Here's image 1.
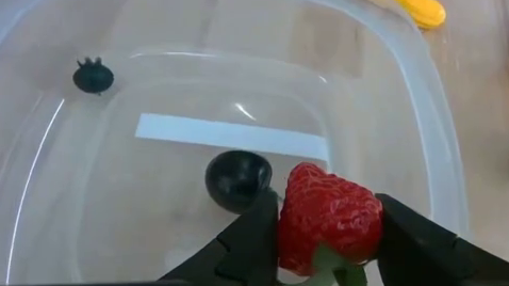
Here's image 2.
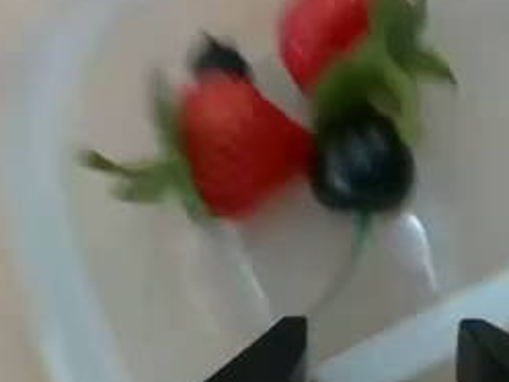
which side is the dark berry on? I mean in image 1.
Left
